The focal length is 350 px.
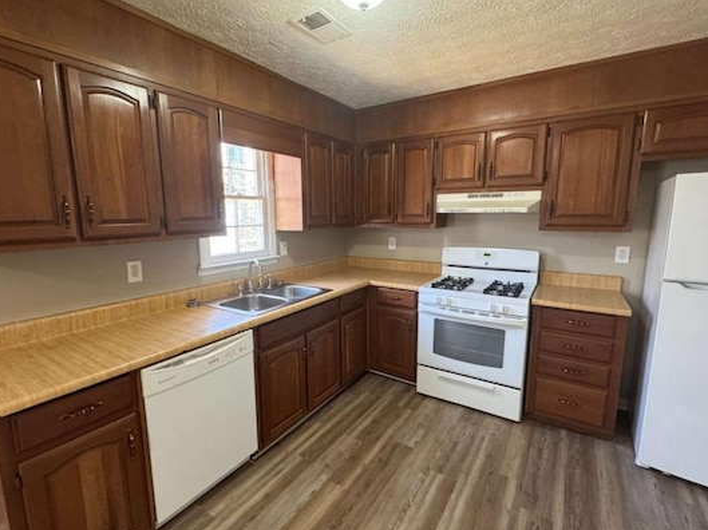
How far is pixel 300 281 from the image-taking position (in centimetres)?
314

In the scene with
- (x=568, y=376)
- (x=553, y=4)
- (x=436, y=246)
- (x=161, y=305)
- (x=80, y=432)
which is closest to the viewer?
(x=80, y=432)

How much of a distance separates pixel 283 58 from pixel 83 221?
1504 mm

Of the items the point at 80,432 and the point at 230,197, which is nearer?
the point at 80,432

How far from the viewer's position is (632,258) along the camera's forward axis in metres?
2.67

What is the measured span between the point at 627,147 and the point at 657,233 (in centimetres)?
57

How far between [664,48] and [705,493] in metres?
2.49

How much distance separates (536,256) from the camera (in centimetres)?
290

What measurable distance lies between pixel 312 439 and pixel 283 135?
211 cm

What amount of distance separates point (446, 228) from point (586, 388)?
5.30 ft

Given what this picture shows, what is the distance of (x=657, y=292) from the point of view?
7.00 feet

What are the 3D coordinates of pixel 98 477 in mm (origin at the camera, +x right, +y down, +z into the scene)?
(-1016, 841, 1339)

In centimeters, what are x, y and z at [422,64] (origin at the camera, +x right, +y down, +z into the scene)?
(44, -133, 239)

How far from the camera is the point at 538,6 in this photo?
173 cm

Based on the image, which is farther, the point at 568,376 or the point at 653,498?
the point at 568,376

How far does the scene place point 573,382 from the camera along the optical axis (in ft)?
8.09

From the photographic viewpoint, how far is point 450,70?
2.49 metres

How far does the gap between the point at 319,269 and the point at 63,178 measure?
223 centimetres

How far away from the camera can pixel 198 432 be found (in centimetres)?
171

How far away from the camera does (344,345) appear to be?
9.41 ft

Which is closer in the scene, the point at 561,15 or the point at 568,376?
the point at 561,15

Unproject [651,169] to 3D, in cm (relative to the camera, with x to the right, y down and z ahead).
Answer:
(202, -65, 255)

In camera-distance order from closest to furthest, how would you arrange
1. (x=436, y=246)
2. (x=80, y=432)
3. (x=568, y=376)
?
(x=80, y=432)
(x=568, y=376)
(x=436, y=246)
